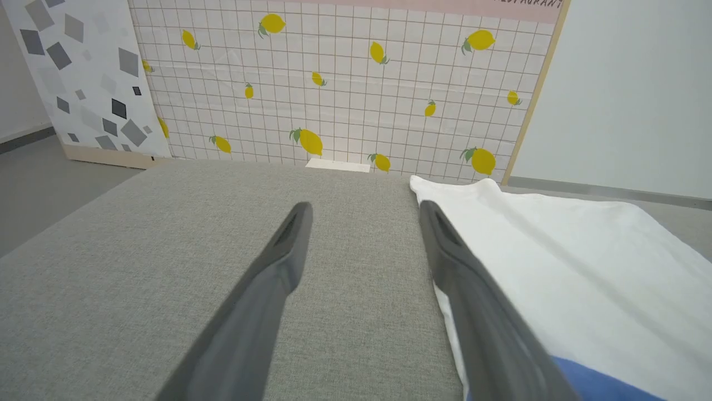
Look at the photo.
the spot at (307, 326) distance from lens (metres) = 0.215
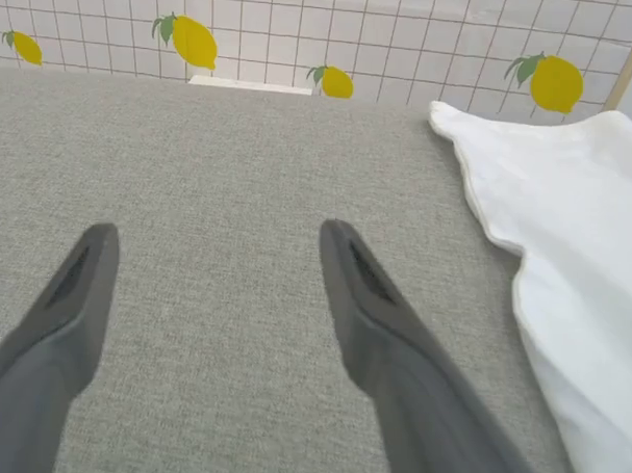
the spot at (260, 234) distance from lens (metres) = 0.260
